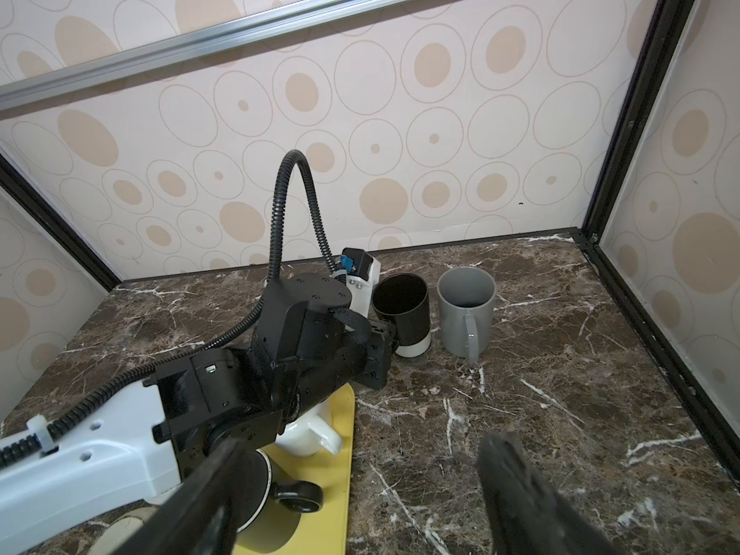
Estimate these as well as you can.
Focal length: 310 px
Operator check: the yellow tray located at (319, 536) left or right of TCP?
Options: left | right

left

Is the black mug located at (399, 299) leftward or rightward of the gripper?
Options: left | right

right

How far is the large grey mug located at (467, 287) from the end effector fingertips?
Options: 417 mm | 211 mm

417 mm

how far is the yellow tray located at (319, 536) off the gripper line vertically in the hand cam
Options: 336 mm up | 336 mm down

336 mm down

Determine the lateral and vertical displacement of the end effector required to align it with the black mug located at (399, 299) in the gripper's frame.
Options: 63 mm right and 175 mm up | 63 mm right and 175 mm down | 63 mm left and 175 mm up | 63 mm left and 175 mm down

63 mm right and 175 mm down

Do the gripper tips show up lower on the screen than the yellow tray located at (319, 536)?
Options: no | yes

no

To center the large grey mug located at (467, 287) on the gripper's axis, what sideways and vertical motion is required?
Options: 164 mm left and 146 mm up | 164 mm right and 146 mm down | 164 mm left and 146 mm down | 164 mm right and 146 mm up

164 mm right and 146 mm down

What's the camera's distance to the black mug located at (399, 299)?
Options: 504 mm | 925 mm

504 mm

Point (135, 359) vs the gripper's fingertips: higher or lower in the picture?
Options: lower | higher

higher

